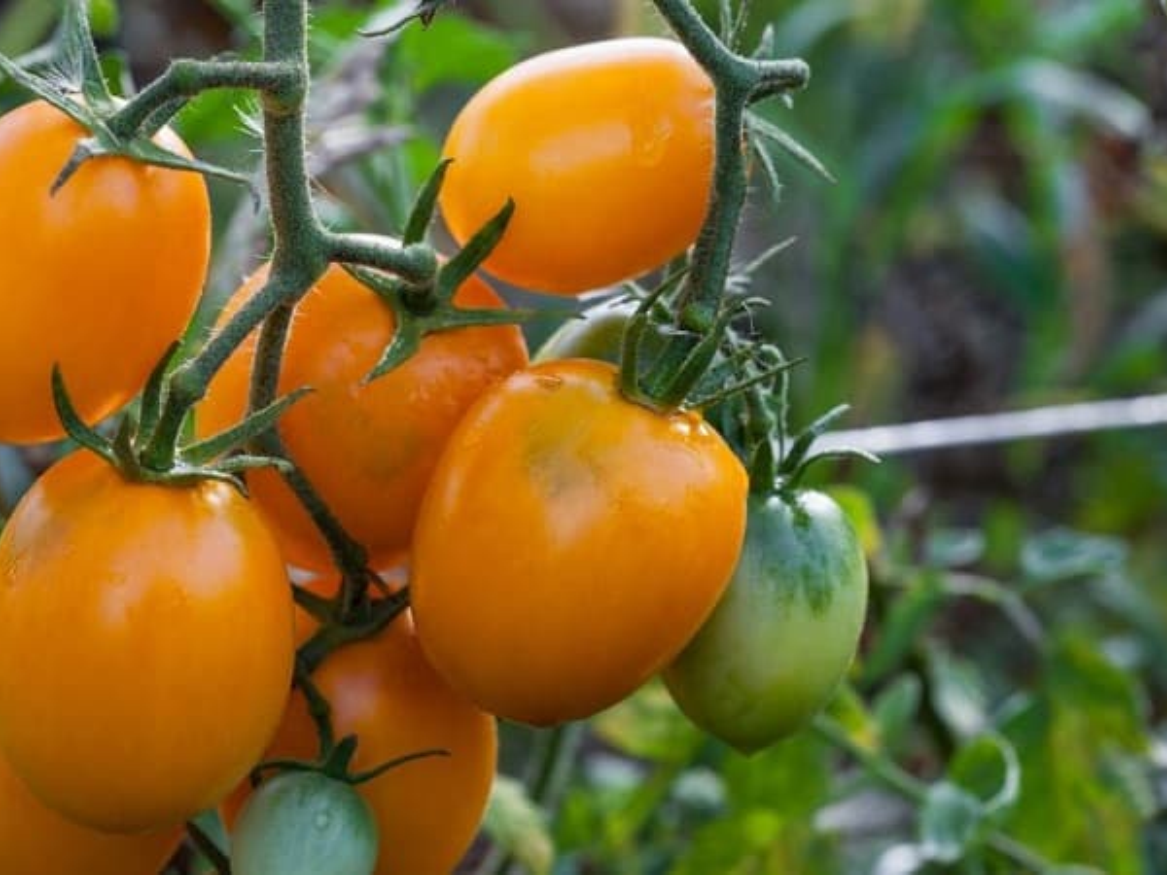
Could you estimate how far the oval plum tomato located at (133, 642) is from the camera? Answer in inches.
19.9
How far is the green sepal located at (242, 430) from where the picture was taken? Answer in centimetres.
51.5
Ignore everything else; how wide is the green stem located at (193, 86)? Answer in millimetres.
6
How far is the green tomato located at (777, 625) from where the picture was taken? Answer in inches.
21.9
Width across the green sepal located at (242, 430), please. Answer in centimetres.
0.4
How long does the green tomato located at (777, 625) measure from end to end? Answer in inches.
1.8
